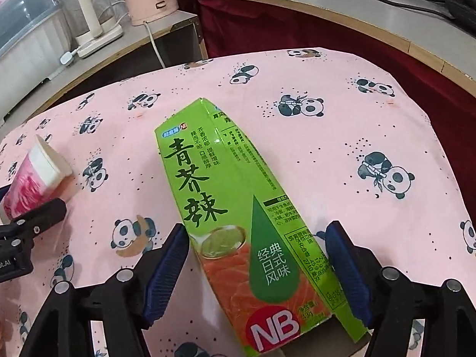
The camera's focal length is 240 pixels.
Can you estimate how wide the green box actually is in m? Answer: 0.052 m.
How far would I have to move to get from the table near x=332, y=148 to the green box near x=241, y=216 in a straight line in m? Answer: 0.077 m.
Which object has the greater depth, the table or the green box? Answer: The table.
